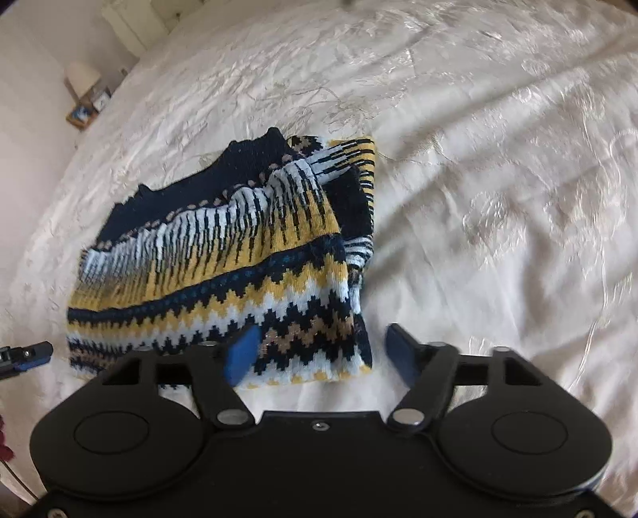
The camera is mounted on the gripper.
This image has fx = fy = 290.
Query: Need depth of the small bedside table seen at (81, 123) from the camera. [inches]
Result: 47.9 in
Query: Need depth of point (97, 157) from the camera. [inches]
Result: 23.7 in
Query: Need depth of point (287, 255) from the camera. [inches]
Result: 8.4 in
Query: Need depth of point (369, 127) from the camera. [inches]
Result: 10.7 in
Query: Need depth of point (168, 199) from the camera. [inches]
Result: 13.4 in
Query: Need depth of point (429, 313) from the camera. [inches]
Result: 7.1 in
